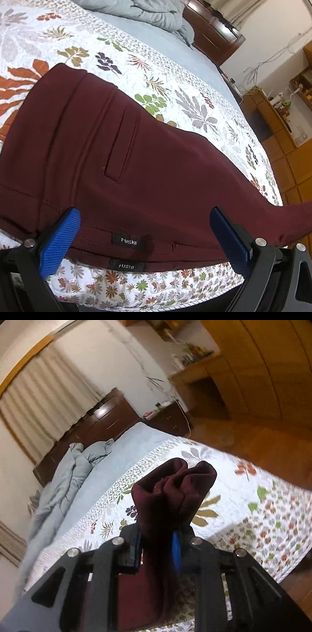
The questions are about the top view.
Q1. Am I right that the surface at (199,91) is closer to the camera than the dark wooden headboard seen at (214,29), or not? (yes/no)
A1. Yes.

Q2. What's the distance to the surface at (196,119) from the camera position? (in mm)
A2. About 389 millimetres.

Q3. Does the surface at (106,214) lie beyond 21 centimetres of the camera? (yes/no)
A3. No.

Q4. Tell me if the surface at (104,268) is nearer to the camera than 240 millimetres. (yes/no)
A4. Yes.

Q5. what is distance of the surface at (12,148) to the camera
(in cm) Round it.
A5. About 9 centimetres.

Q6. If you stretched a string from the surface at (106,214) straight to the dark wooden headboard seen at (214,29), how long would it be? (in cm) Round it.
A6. About 207 centimetres.

